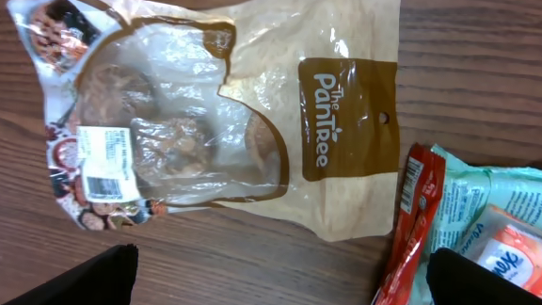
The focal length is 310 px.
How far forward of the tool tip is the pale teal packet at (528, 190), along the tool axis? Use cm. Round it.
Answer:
roughly 7 centimeters
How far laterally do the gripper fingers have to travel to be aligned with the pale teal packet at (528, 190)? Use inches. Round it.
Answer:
5 inches right
